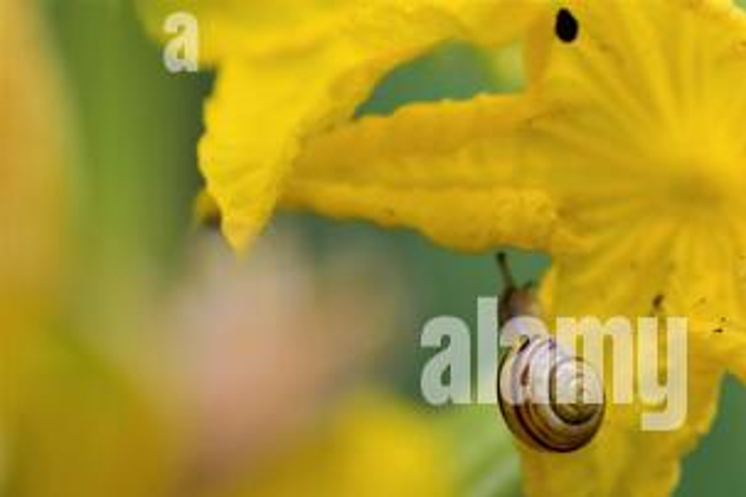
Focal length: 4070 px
> How wide is the snail shell, for grasping purposes?
1.2 cm
